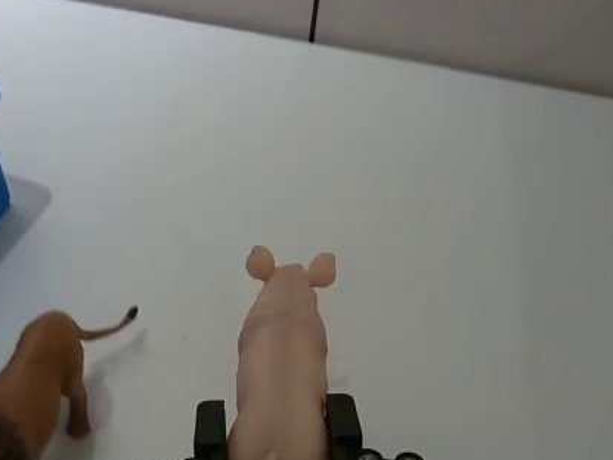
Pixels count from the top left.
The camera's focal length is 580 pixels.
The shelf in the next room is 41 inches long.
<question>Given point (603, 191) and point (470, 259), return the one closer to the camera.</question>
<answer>point (470, 259)</answer>
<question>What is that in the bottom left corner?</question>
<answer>A brown toy animal with a dark-tipped tail</answer>
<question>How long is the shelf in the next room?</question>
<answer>The shelf in the next room is 41 inches long.</answer>
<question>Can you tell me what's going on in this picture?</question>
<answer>A pink toy pig is between the black fingers of a gripper above a white surface, with part of a brown toy animal and a bit of something blue at the left.</answer>
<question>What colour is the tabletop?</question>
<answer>The tabletop is white.</answer>
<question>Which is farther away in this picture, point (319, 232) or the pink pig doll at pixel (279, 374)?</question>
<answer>point (319, 232)</answer>
